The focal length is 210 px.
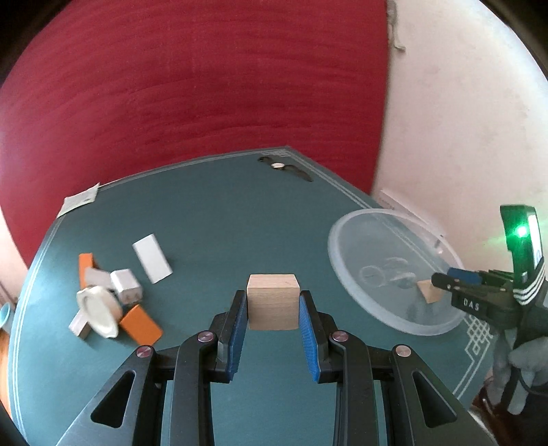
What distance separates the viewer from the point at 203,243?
298mm

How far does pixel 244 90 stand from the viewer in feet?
1.694

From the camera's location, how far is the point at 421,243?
12.06 inches

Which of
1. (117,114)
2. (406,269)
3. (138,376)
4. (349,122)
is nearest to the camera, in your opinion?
(138,376)

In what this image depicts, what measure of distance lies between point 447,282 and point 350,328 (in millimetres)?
128

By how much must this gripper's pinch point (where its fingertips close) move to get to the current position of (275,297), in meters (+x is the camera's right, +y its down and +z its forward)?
(0.000, -0.003, -0.014)

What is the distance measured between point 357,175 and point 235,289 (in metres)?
0.867

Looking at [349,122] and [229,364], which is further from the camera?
[349,122]

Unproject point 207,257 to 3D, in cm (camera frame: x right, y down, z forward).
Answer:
(-9.3, 2.2, 27.6)

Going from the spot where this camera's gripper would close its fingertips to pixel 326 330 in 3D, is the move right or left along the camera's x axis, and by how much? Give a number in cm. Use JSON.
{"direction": "right", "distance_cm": 2.2}

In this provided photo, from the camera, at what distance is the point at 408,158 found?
749 mm

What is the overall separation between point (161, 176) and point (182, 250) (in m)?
0.319

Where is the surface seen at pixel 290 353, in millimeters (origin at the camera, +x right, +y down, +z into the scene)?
(14, 107, 183)

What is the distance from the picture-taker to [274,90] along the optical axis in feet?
1.793

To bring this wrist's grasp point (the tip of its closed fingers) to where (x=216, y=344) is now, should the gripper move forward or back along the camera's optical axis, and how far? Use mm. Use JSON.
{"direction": "back", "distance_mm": 59}

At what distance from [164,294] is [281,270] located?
150mm

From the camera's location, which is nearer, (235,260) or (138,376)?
(138,376)

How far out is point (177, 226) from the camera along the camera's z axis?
328 mm

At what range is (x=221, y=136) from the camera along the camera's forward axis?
58.1 cm

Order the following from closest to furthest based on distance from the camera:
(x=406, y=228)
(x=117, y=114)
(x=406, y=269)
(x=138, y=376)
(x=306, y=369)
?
(x=138, y=376)
(x=306, y=369)
(x=406, y=269)
(x=406, y=228)
(x=117, y=114)

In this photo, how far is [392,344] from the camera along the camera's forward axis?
18.3 centimetres

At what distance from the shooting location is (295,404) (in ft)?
0.470

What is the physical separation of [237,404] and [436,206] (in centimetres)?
92.9

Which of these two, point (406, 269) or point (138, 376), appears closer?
point (138, 376)

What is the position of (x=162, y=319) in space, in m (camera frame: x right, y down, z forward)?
(-0.126, 0.087, 0.200)

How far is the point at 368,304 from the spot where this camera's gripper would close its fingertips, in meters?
0.111

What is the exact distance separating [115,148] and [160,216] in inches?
14.20
